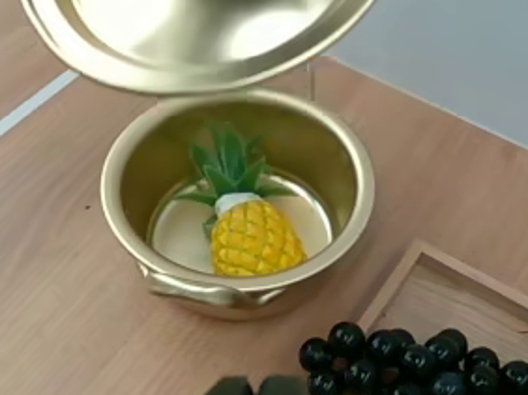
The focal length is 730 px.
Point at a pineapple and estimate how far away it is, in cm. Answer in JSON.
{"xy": [255, 242], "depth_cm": 43.3}
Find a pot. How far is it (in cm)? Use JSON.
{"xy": [319, 160], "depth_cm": 49.6}
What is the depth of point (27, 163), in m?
0.532
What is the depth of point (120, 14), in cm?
31.7
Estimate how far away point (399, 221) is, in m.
0.527
